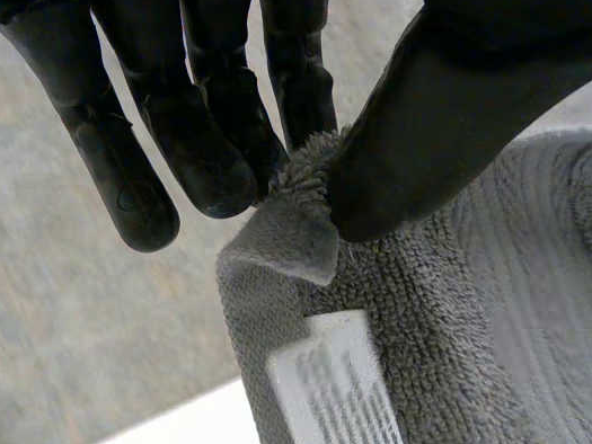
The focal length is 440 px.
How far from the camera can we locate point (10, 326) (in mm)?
477

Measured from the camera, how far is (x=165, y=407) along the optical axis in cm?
53.2

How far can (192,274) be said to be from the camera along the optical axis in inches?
20.96

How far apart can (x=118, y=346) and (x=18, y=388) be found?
0.389 ft

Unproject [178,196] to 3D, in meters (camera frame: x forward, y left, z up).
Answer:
(0.521, 0.139, 0.030)

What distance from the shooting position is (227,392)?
1.738 feet

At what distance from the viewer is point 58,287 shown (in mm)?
489

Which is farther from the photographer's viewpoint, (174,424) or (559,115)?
(559,115)

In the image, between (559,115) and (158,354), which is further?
(559,115)

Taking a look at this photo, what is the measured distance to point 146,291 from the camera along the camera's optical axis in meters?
0.52

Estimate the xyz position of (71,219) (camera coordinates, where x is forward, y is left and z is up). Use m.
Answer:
(0.489, 0.254, 0.003)

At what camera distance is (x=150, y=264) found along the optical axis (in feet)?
1.70

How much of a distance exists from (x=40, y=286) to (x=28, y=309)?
1.12 inches

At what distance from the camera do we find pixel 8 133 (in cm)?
46.6

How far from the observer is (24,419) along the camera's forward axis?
1.598ft

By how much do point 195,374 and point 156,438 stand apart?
0.09 metres

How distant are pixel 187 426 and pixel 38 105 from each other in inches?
15.37

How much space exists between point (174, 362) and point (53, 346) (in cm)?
13.9

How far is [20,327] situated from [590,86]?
2.761 feet

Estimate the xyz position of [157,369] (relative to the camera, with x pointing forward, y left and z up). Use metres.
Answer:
(0.527, 0.170, -0.181)

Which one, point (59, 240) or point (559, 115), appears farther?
point (559, 115)
